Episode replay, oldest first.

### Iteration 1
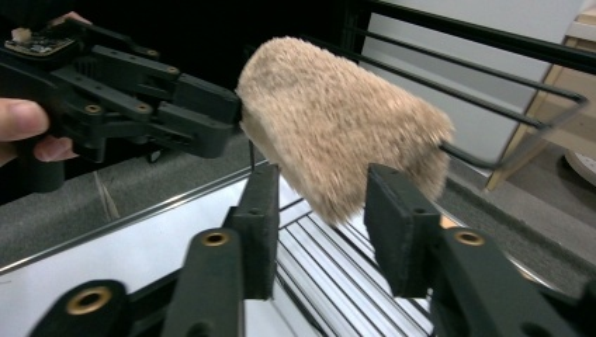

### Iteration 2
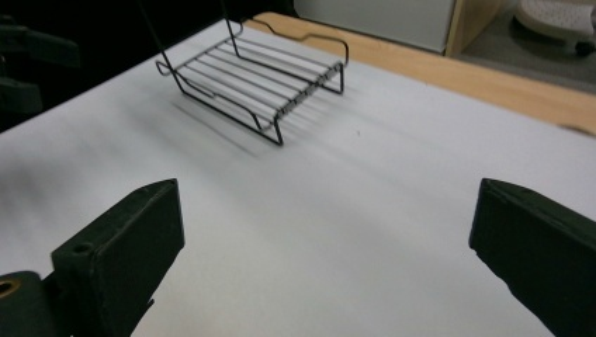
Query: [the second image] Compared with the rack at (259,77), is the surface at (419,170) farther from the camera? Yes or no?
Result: No.
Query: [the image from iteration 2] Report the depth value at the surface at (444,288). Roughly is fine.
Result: 0.20m.
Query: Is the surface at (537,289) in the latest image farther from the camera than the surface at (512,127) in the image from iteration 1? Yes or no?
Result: No.
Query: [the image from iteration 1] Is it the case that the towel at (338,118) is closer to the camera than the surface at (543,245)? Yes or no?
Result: Yes.
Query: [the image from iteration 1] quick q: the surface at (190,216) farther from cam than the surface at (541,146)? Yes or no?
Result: No.
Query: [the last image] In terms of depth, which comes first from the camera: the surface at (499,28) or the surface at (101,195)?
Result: The surface at (101,195).
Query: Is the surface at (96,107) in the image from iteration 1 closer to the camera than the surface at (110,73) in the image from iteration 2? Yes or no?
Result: Yes.
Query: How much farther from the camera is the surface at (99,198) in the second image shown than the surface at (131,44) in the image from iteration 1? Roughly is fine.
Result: 0.10m.
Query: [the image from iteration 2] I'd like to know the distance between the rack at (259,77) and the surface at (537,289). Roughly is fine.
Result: 0.39m.
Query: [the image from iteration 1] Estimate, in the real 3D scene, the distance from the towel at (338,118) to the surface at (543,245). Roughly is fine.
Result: 1.36m.
